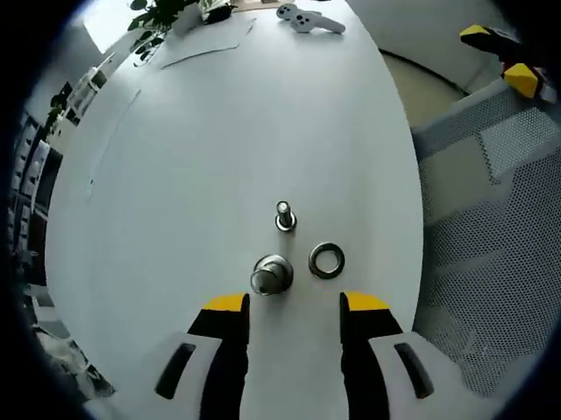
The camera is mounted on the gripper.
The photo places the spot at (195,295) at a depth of 17 cm.
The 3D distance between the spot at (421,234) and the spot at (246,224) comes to 20 cm.
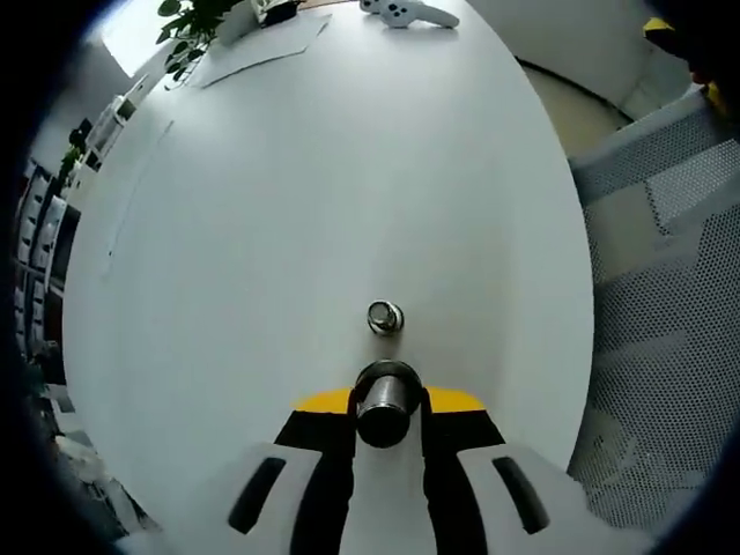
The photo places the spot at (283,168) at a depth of 18 cm.
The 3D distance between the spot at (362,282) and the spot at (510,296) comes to 10 cm.
